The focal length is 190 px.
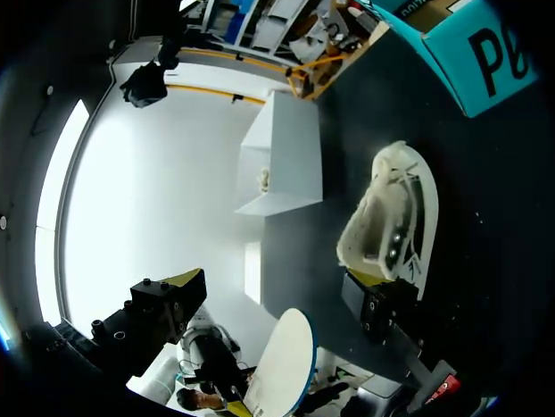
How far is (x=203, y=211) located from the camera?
1.496m

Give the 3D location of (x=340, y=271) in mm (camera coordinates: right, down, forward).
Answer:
(130, 131, 360)

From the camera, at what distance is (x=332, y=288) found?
1.228ft

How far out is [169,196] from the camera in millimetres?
1398

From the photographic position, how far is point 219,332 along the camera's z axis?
312 mm

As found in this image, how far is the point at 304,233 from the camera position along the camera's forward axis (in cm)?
50.6

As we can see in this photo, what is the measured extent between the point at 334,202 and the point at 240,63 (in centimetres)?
213.5

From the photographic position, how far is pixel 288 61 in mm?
1742

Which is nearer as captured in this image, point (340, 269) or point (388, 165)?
point (388, 165)

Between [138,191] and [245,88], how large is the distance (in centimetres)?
152.8

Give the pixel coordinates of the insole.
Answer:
(288,364)

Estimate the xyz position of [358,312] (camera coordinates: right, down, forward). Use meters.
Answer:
(0.044, 0.057, 0.086)

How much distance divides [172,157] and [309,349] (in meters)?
1.729

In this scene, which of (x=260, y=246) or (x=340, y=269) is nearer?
(x=340, y=269)

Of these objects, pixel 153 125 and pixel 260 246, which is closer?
pixel 260 246

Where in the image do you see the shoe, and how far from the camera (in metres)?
(391, 222), 0.177 metres

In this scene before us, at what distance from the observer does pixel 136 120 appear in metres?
1.336

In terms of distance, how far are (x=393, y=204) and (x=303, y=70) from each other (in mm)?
2183

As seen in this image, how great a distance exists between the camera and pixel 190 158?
4.967 ft
